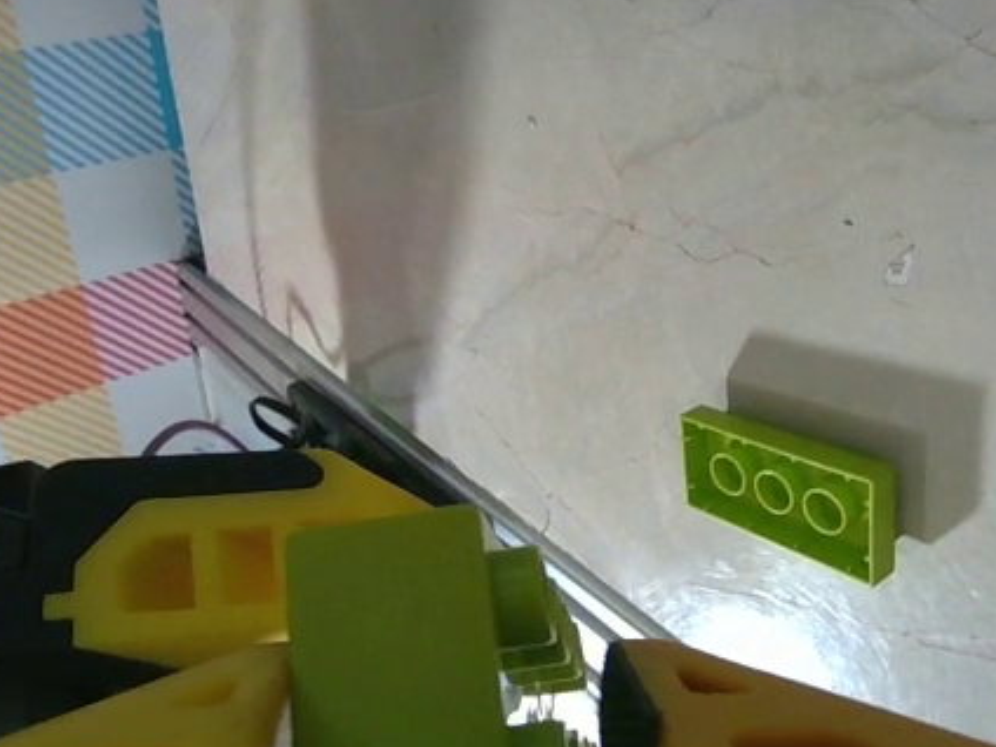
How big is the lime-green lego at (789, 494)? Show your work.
Physical span ≈ 6.3 cm
Edge pixels: (686, 461), (896, 529)
Span in pixels = sqrt((896 - 686)^2 + (529 - 461)^2) = 221 px
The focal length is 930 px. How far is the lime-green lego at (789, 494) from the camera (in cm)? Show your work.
Depth = focal length * physical span / span in pixels = 930 * 6.3 / 221 = 26.5 cm
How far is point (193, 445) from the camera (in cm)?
80.7
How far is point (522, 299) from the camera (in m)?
0.351
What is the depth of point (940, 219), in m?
0.205
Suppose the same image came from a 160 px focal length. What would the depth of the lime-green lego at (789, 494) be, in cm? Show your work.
Depth = focal length * physical span / span in pixels = 160 * 6.3 / 221 = 4.6 cm
